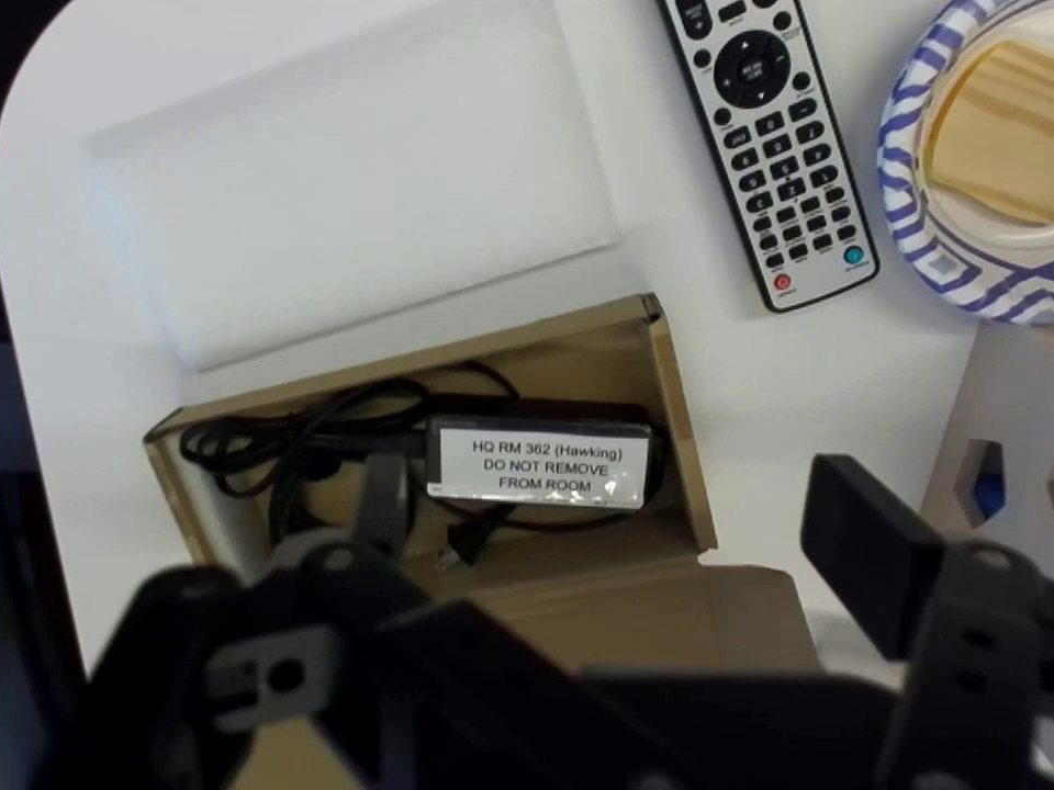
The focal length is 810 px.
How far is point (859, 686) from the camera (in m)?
0.095
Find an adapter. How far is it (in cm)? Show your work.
Pixel: (541, 467)
Edges: (426, 446), (655, 459)
Span in pixels = √((655 - 426)² + (459 - 446)²) = 229 px
True span ≈ 10.8 cm
Depth = focal length × true span / span in pixels = 810 × 10.8 / 229 = 38.2 cm
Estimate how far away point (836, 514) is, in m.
0.151
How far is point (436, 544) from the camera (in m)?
0.446
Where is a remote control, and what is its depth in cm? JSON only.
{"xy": [775, 153], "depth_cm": 34.0}
